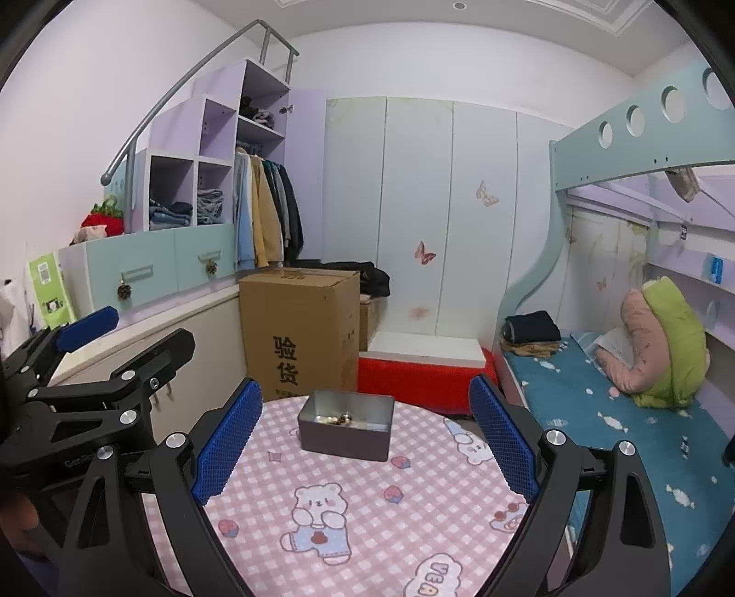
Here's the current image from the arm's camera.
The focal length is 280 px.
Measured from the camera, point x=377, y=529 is 27.9cm away.
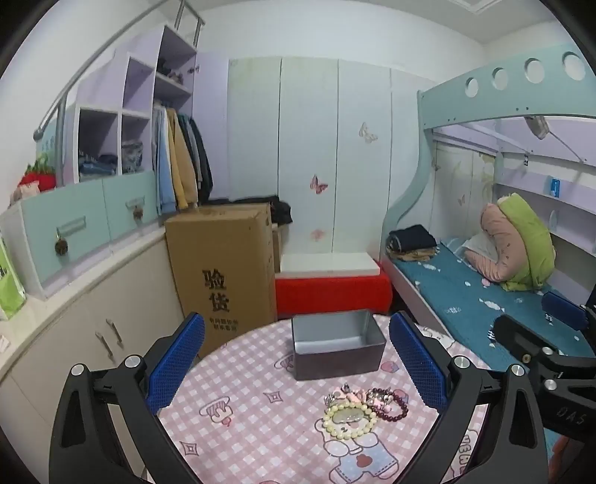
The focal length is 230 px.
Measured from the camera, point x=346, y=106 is 136.1cm away.
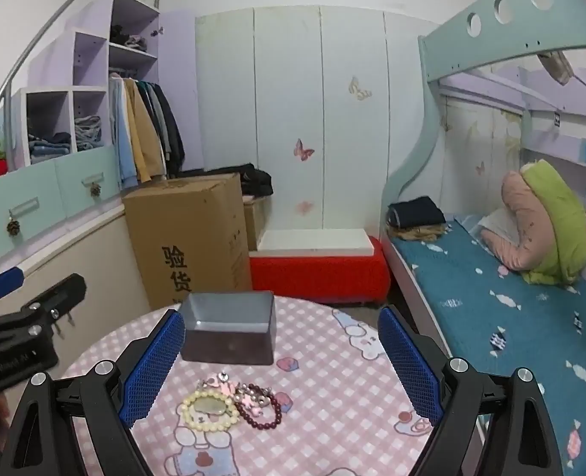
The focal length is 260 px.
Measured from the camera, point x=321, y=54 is 129.0cm away.
